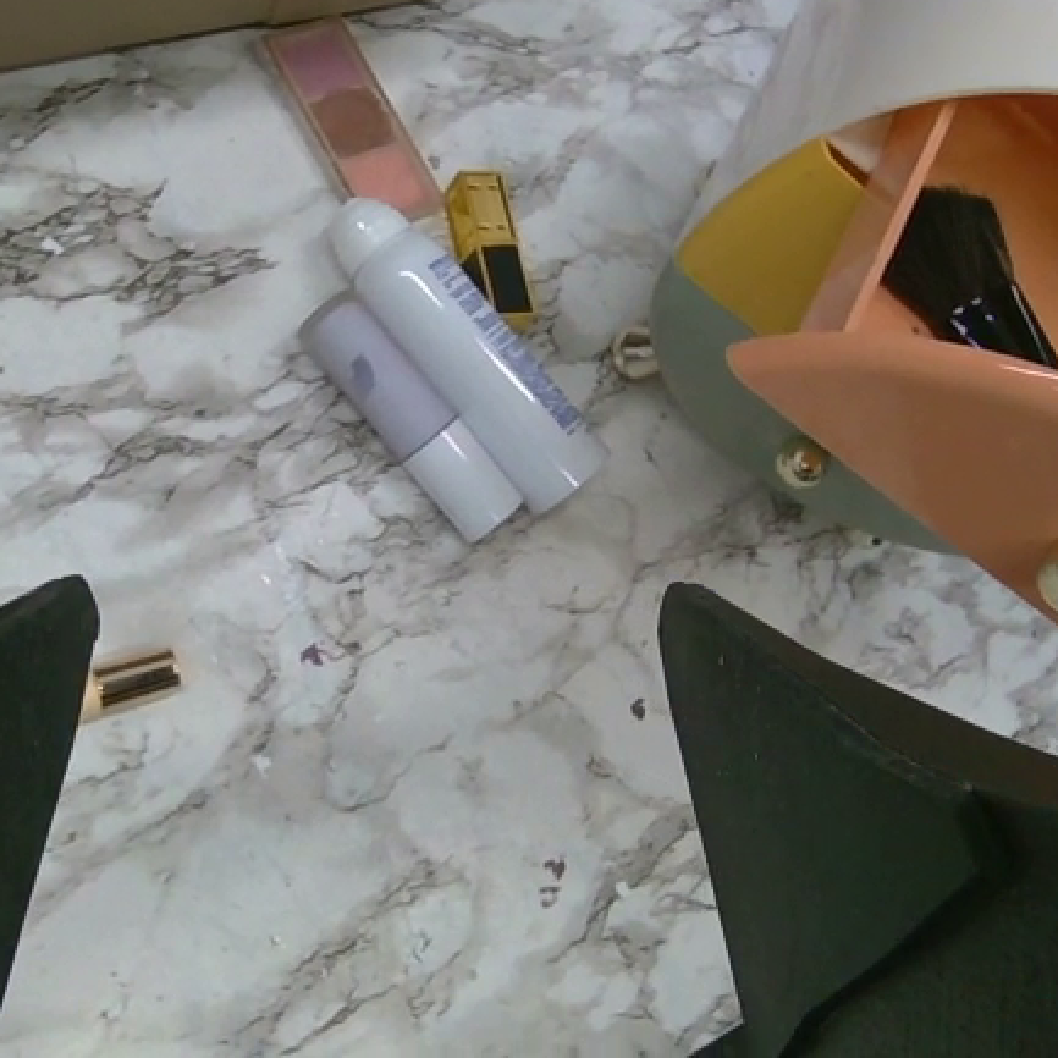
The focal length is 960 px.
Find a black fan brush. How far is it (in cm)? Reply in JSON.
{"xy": [951, 269], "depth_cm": 28.9}
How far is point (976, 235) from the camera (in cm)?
29.2
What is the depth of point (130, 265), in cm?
39.8
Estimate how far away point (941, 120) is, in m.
0.283
